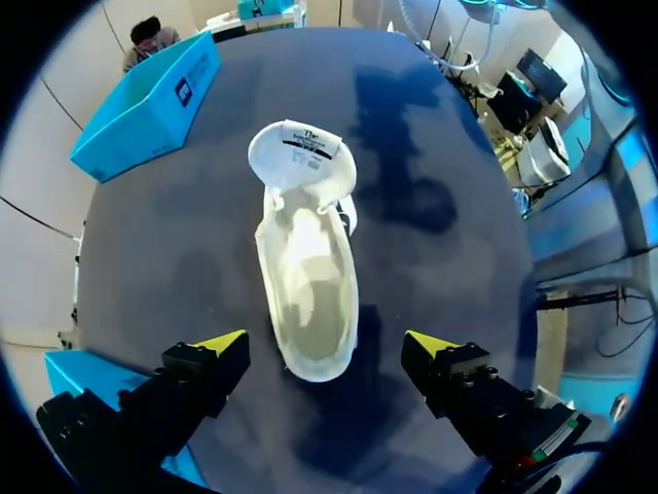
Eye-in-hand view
Length of the straight line joining the spot at column 482, row 114 and the spot at column 178, row 182? Answer in centimeters. Round it. Number only. -> 220
The spot at column 392, row 132 vs the spot at column 427, row 297: is the first one nearer the camera? -> No
In terms of distance to the camera, which is greater: the spot at column 482, row 114 or the spot at column 449, row 102? -> spot at column 482, row 114
What's the as-the-crow-flies distance from the spot at column 449, row 102 to the spot at column 488, row 165? Answer in centimeters. Round it. Number only. -> 19
Let me know the depth of the spot at column 175, row 190. Answer in centimeters. Round it. Number only. -> 29
How far would I have to move to get from the spot at column 427, row 297 to the spot at column 392, row 132 in a straight line? Answer in centimeters. Round it. Number only. -> 28
